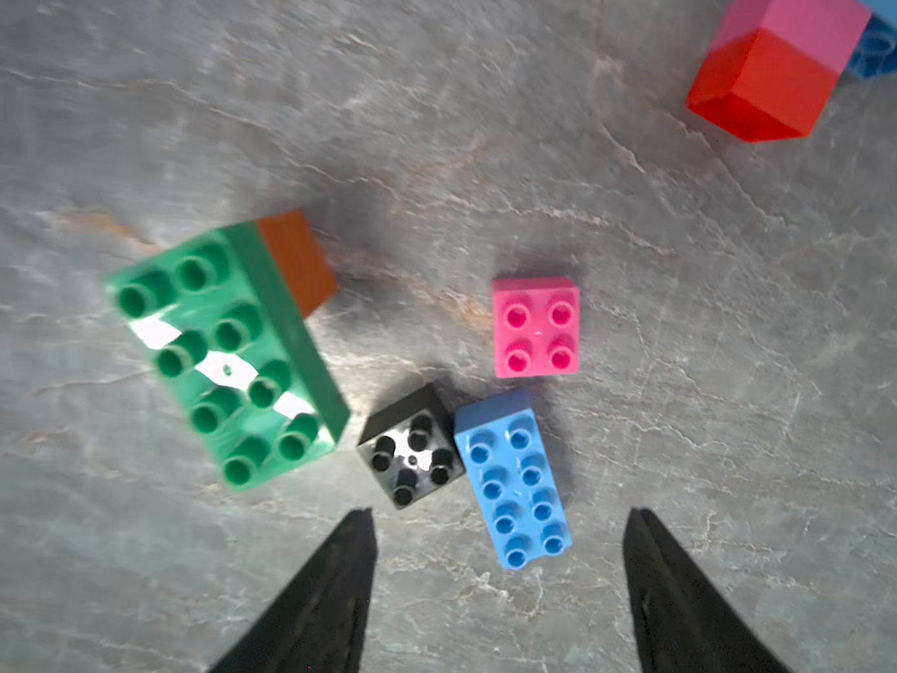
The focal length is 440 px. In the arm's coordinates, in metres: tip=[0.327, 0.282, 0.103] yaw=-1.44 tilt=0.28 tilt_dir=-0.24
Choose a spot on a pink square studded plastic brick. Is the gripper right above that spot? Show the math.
Pink square studded plastic brick: at (533, 305)
Spot straight below the gripper: (476, 373)
Gap right in the image ≈ 0.020 m
Gap up in the image ≈ 0.032 m
Image right, in the arm's axes = (cos(yaw), sin(yaw)) = (cos(-1.44), sin(-1.44)) = (0.130, -0.991)
Image up, in the arm's axes = (-sin(yaw), cos(yaw)) = (0.991, 0.130)
Move = gap right × image right + gap up × image up = 0.020 × (0.130, -0.991) + 0.032 × (0.991, 0.130) = (0.034, -0.016) m
Goal = tip + move = (0.327, 0.282) + (0.034, -0.016) = (0.361, 0.266) m
Distance to move = √(0.034² + (-0.016)²) = 0.038 m
Lined up (within 0.02 m)? 0.038 ≥ 0.02, so no
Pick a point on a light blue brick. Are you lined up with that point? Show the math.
Light blue brick: at (499, 440)
Spot straight below the gripper: (476, 373)
Gap right in the image ≈ 0.008 m
Gap up in the image ≈ -0.019 m
Image right, in the arm's axes = (cos(yaw), sin(yaw)) = (cos(-1.44), sin(-1.44)) = (0.130, -0.991)
Image up, in the arm's axes = (-sin(yaw), cos(yaw)) = (0.991, 0.130)
Move = gap right × image right + gap up × image up = 0.008 × (0.130, -0.991) + (-0.019) × (0.991, 0.130) = (-0.018, -0.010) m
Goal = tip + move = (0.327, 0.282) + (-0.018, -0.010) = (0.309, 0.272) m
Distance to move = √((-0.018)² + (-0.010)²) = 0.021 m
Lined up (within 0.02 m)? 0.021 ≥ 0.02, so no
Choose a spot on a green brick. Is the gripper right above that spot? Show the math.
Green brick: at (205, 299)
Spot straight below the gripper: (476, 373)
Gap right in the image ≈ -0.071 m
Gap up in the image ≈ 0.044 m
Image right, in the arm's axes = (cos(yaw), sin(yaw)) = (cos(-1.44), sin(-1.44)) = (0.130, -0.991)
Image up, in the arm's axes = (-sin(yaw), cos(yaw)) = (0.991, 0.130)
Move = gap right × image right + gap up × image up = -0.071 × (0.130, -0.991) + 0.044 × (0.991, 0.130) = (0.034, 0.076) m
Goal = tip + move = (0.327, 0.282) + (0.034, 0.076) = (0.361, 0.358) m
Distance to move = √(0.034² + 0.076²) = 0.083 m
Lined up (within 0.02 m)? 0.083 ≥ 0.02, so no
